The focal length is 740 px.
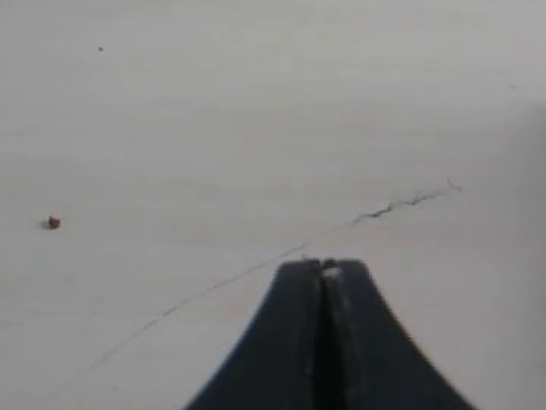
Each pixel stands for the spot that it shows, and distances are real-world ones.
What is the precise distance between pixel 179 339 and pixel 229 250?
5.4 cm

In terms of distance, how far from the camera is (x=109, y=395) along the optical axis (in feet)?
1.013

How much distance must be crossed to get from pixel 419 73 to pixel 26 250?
260 millimetres

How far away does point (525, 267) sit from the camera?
1.144 feet

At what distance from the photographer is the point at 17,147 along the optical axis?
42.8 cm

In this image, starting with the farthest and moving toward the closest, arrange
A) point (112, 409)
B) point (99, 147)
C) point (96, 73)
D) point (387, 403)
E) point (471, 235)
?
1. point (96, 73)
2. point (99, 147)
3. point (471, 235)
4. point (112, 409)
5. point (387, 403)

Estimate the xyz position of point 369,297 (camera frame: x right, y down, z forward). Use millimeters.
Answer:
(13, 13, 103)

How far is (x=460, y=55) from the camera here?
19.34 inches

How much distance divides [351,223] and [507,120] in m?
0.131

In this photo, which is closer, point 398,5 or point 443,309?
point 443,309

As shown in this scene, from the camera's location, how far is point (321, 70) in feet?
1.579

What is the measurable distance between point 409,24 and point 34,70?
0.260 meters

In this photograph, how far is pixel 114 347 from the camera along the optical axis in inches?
12.82

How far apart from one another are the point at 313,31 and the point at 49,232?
242mm

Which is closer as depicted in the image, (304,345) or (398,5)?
(304,345)

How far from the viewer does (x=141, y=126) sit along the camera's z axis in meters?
0.441

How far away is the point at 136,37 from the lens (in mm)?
519

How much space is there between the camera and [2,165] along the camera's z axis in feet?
1.368

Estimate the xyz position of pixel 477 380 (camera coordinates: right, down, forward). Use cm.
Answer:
(8.2, 7.0, 30.5)

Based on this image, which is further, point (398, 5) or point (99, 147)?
point (398, 5)

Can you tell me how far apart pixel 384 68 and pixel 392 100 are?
3.7 cm

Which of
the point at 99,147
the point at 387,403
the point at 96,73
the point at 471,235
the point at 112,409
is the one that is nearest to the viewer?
the point at 387,403

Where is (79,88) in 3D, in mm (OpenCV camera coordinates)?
(-122, -74, 471)
